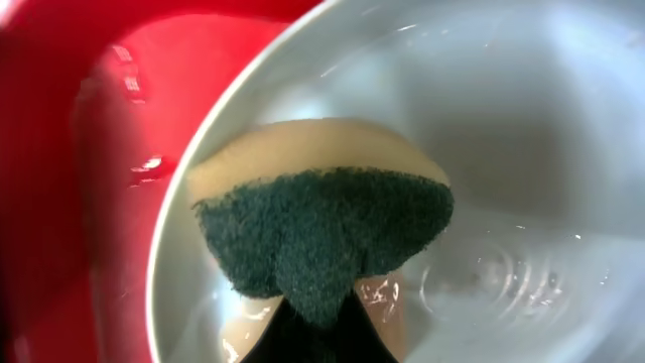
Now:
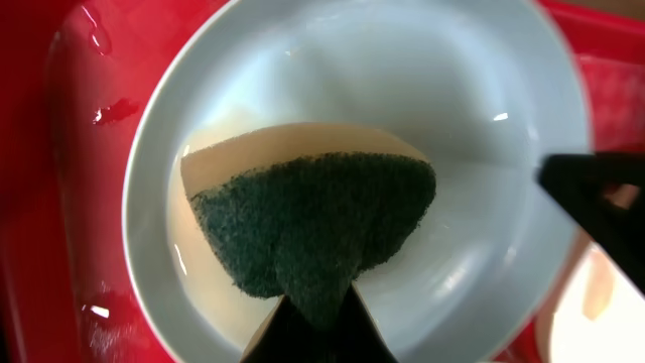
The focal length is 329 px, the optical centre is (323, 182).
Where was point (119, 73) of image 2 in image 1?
[158, 124]
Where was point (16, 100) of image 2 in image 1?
[40, 163]
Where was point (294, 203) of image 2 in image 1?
moved
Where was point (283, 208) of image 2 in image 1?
moved
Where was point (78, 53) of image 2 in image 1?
[111, 103]
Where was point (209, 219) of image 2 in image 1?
on the gripper
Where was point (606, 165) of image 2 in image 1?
moved
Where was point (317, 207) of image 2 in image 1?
moved
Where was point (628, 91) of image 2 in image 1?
out of view
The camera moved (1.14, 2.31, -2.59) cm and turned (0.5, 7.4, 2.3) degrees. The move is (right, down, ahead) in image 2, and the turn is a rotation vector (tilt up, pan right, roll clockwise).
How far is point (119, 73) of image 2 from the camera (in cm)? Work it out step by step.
In image 1: (158, 124)
Lens distortion: small
With the camera's turn undone = (158, 124) rotated by (-0.5, -7.4, -2.3) degrees = (99, 131)
Shift in y = 131 - 73 = 58 px
Pixels from centre = 131 - 182 = -51 px
Depth = (focal length × move down - pixels from centre × move ahead) / shift = (329 × 2.31 - (-51) × (-2.59)) / 58 = (759.99 - 132.09) / 58 = 627.9 / 58 = 10.8 cm
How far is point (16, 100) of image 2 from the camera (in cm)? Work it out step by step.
In image 1: (40, 163)
Lens distortion: small
With the camera's turn undone = (40, 163) rotated by (-0.5, -7.4, -2.3) degrees = (-44, 177)
Shift in y = 177 - 100 = 77 px
Pixels from centre = 177 - 182 = -5 px
Depth = (focal length × move down - pixels from centre × move ahead) / shift = (329 × 2.31 - (-5) × (-2.59)) / 77 = (759.99 - 12.95) / 77 = 747.04 / 77 = 9.7 cm
